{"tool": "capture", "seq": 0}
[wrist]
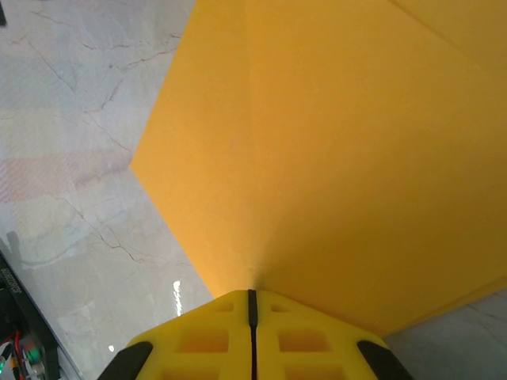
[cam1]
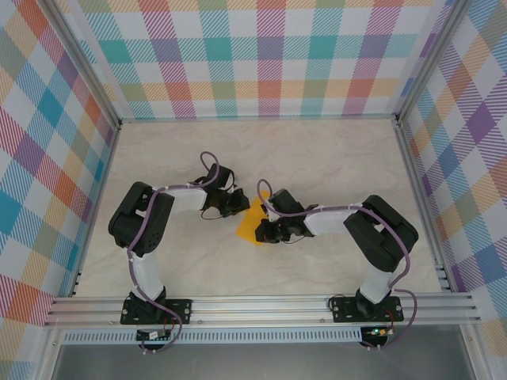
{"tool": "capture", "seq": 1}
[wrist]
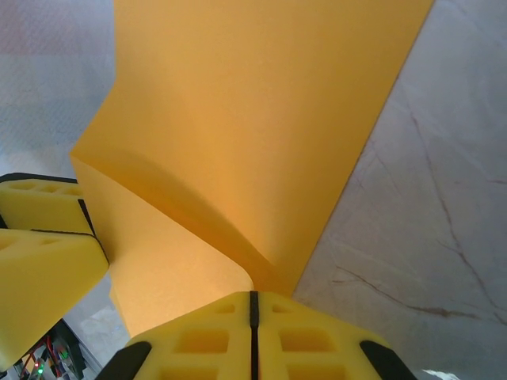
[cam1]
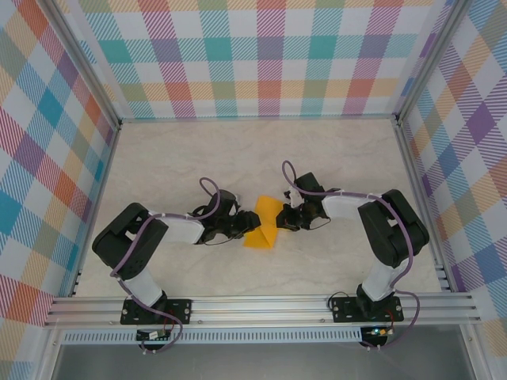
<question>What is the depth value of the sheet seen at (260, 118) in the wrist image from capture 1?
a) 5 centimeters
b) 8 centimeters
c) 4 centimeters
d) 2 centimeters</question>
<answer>b)</answer>
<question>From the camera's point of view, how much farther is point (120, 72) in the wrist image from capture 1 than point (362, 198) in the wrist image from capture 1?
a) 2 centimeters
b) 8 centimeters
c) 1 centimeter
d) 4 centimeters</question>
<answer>d)</answer>
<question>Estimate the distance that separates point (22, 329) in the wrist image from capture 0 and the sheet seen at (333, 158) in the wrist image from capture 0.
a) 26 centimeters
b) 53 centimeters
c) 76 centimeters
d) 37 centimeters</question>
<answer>d)</answer>
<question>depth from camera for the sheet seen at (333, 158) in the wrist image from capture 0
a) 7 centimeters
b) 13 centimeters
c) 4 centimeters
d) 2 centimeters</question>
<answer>a)</answer>
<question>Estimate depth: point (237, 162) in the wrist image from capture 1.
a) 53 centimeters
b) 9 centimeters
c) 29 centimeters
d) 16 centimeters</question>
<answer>b)</answer>
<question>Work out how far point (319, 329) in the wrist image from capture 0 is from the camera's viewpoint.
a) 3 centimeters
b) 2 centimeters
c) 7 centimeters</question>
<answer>c)</answer>
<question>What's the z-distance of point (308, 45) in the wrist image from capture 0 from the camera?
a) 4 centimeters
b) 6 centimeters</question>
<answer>b)</answer>
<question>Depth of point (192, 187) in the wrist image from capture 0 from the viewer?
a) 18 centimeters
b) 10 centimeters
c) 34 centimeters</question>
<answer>b)</answer>
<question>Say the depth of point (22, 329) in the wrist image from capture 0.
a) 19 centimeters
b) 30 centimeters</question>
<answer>b)</answer>
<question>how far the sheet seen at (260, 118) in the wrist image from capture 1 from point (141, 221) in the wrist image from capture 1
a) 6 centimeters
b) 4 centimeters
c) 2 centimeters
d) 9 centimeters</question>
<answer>a)</answer>
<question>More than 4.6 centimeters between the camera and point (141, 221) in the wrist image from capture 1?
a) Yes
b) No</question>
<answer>a)</answer>
